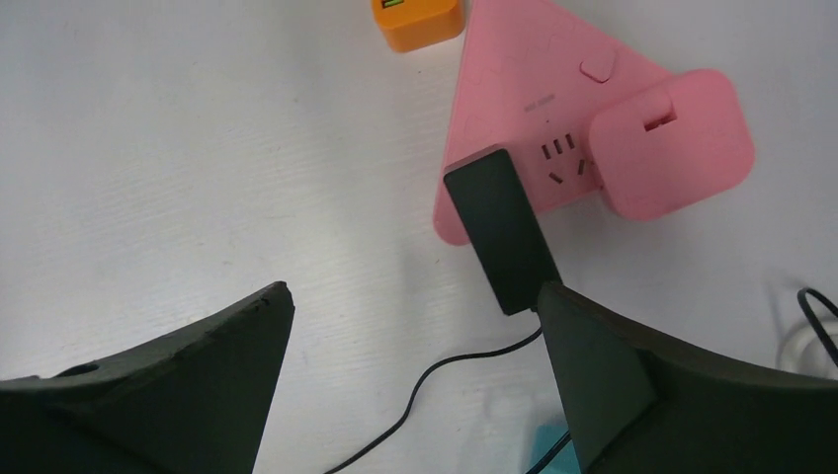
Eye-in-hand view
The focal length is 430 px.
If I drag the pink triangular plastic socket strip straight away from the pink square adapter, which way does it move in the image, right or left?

left

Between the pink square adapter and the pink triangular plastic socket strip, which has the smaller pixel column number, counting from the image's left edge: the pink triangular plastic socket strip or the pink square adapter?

the pink triangular plastic socket strip

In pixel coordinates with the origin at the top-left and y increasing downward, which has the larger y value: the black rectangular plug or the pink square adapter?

the black rectangular plug

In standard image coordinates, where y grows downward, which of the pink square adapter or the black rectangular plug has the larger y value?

the black rectangular plug

